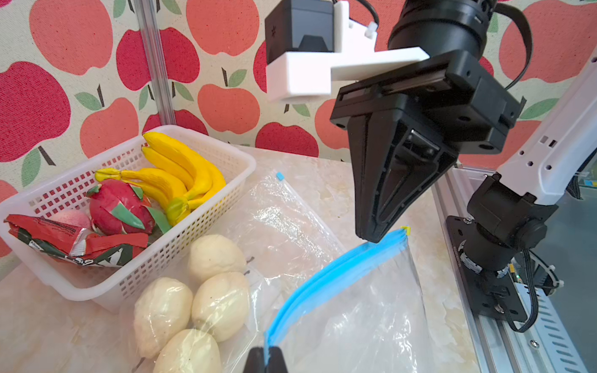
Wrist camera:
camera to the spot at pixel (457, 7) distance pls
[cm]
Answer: 18.1cm.
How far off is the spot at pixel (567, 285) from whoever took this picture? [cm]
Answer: 50.6cm.
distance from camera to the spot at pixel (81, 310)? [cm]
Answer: 37.2cm.
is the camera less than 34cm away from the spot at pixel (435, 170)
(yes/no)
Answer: Yes.
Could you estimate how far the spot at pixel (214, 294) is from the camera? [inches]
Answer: 13.7in.
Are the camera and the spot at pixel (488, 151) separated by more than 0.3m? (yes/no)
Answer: No.
